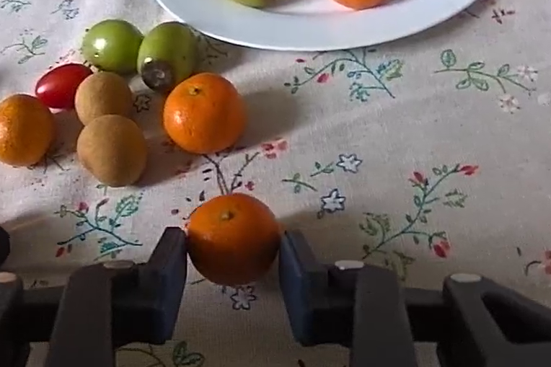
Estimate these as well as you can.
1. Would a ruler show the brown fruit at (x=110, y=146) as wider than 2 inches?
no
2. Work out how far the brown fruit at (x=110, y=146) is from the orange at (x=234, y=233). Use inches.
3.3 inches
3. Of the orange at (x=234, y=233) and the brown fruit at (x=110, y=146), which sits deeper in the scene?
the brown fruit
